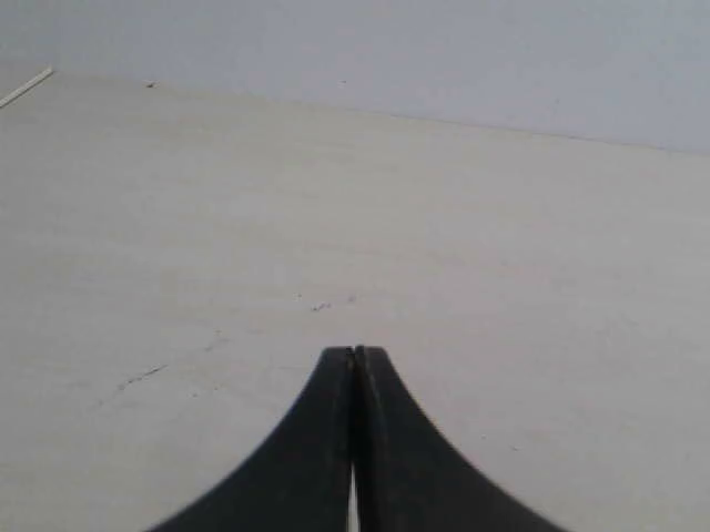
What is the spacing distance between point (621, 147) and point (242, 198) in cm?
46.5

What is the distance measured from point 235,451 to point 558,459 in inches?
6.92

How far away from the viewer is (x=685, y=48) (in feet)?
1.977

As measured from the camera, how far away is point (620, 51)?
0.611 meters

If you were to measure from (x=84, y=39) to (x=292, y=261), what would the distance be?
1.431 feet

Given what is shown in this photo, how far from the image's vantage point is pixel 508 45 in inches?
24.31

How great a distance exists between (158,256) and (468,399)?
0.799ft

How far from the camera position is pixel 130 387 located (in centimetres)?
31.2

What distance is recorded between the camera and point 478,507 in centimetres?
6.3

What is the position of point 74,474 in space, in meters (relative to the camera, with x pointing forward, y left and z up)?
(0.269, 0.135, -0.114)

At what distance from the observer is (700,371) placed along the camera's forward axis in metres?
0.371

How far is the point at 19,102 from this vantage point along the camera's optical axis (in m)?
0.593

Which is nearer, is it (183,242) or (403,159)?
(183,242)

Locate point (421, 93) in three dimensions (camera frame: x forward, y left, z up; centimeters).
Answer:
(65.9, -8.2, 17.8)

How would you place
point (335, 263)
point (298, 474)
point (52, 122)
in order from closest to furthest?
point (298, 474), point (335, 263), point (52, 122)

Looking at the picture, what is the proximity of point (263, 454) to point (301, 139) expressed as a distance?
0.541 m

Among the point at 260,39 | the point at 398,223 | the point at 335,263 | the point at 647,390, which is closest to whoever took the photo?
the point at 647,390

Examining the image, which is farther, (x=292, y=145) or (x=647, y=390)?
(x=292, y=145)

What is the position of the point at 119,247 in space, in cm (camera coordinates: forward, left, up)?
(41.3, 17.6, -0.5)

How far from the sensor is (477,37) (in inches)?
24.18

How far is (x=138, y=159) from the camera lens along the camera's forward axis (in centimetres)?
52.3

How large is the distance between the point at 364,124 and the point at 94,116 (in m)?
0.294

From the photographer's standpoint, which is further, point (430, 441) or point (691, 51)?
point (691, 51)
